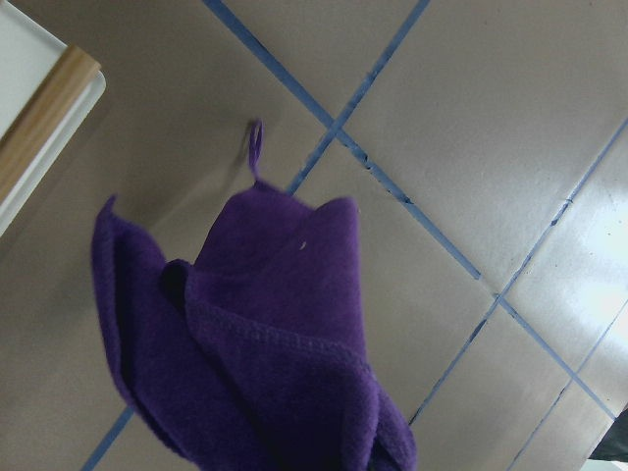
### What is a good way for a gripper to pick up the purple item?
Pinch a raised fold and lift

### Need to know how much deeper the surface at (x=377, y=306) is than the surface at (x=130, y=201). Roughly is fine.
0.19 m

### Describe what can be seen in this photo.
A crumpled purple cloth with a small hanging loop is in front of a pale tiled surface with bluish grout lines. At the upper left is part of a white object with a light brown, wood-like bar along it. Bright light reflects off the tiles on the right, and something dark shows at the lower right corner.

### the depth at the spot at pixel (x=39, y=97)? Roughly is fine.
0.20 m

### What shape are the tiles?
Four-sided, roughly square

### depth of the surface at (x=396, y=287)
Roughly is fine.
0.54 m

